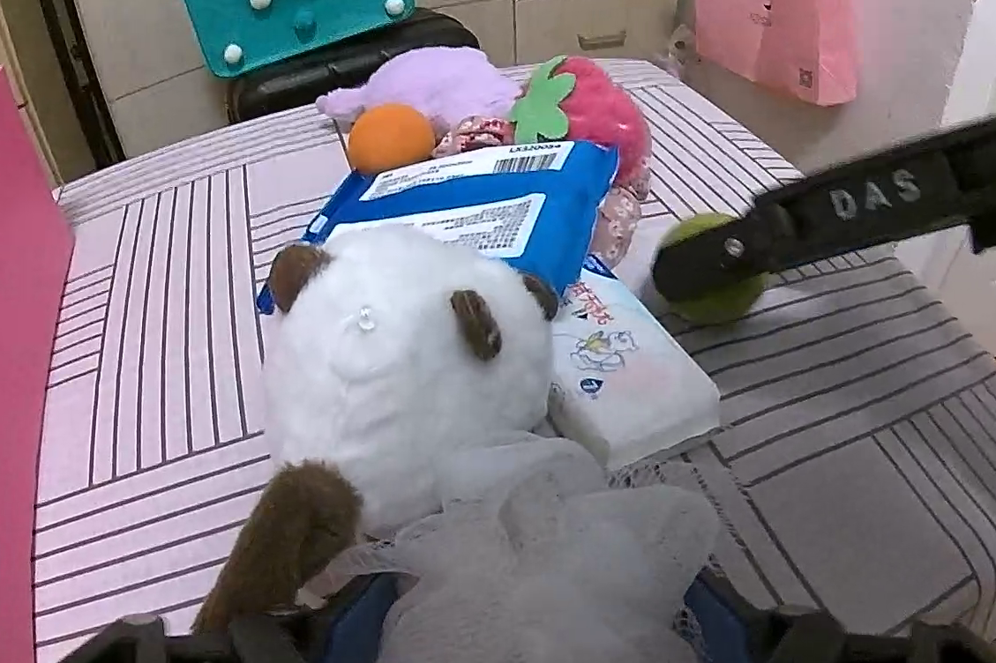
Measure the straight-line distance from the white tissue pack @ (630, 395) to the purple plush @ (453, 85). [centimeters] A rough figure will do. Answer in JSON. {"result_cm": 21}
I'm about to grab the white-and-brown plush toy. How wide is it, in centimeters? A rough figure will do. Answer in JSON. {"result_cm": 7}
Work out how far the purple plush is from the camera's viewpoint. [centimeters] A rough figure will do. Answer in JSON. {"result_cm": 30}
